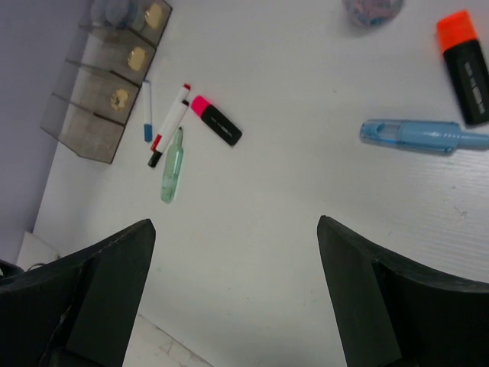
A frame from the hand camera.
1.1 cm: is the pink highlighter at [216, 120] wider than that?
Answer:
yes
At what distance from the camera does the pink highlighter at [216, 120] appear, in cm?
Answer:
approx. 41.8 cm
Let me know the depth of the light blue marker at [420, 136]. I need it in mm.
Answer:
approx. 269 mm
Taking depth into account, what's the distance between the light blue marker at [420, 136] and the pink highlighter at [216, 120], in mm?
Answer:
approx. 251 mm
